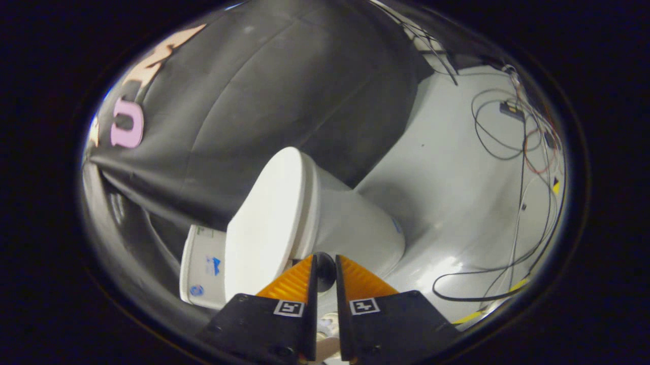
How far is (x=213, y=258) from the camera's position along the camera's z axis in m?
0.333

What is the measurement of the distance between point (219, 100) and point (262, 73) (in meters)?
0.130

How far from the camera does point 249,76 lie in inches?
10.29

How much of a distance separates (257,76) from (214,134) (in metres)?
0.205

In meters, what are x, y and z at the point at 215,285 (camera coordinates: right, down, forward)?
(-0.309, 0.308, 0.267)

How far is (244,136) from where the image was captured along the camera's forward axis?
358 mm

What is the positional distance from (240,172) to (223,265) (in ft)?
1.059

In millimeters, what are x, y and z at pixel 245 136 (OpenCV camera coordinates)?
(-216, -146, 358)

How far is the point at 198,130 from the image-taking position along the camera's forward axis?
305mm

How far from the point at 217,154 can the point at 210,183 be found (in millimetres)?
122

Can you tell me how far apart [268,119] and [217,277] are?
1.647ft

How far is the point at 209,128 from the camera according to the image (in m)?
0.316

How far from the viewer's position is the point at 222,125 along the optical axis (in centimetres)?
32.5

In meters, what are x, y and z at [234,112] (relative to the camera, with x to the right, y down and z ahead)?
(-0.234, -0.209, 0.313)

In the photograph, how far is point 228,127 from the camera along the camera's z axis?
1.094 ft

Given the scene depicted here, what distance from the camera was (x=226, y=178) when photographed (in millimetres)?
420

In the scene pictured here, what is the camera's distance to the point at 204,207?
1.548 ft
